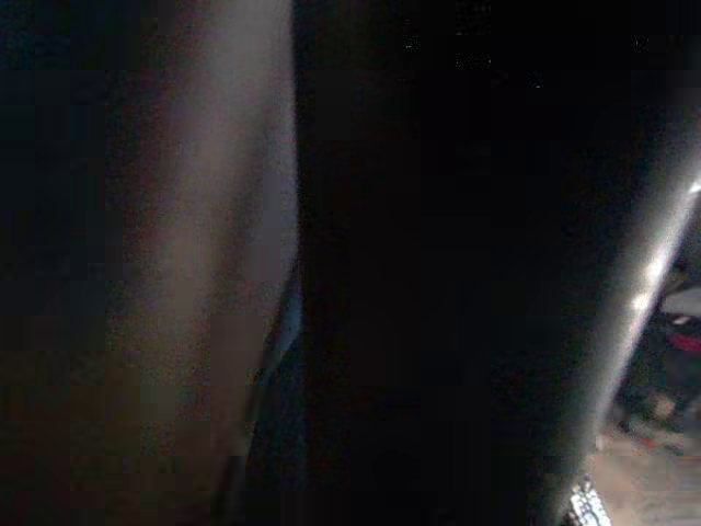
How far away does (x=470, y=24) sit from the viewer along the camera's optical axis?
0.094 m

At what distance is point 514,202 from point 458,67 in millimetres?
34

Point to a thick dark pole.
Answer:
[438,263]

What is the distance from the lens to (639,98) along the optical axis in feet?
0.304

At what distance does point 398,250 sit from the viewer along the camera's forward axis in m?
0.117

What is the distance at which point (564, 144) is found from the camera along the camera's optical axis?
9.9 cm

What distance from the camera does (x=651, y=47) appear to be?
89 mm

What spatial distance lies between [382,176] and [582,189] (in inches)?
1.83

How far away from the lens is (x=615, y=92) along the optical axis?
93 millimetres

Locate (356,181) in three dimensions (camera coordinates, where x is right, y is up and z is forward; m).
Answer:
(0.002, 0.019, 0.112)

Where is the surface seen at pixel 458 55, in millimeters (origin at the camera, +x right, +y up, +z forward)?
(24, 44, 96)

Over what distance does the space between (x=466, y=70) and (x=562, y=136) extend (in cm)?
2.6

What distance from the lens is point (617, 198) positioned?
0.102 meters

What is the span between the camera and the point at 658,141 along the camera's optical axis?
0.315ft
